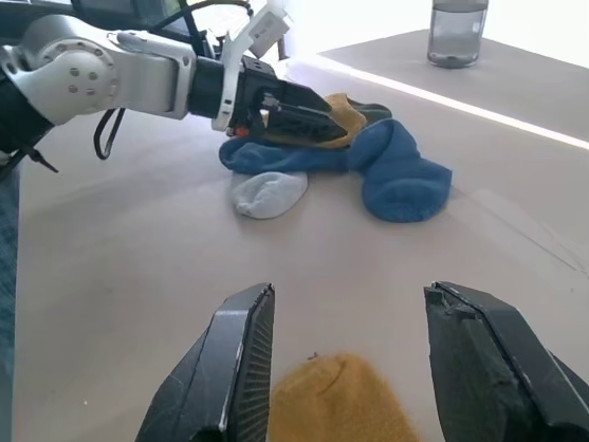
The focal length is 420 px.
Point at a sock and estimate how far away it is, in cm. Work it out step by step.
Location: (268, 195)
Opposite edges: (231, 195), (301, 195)
Apparent size = 301 - 231 = 70 px
Actual size ~ 6.8 cm
Distance = focal length * actual size / apparent size = 420 * 6.8 / 70 = 40.8 cm
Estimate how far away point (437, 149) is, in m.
0.461
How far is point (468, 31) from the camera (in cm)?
61.0
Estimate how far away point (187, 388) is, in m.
0.063
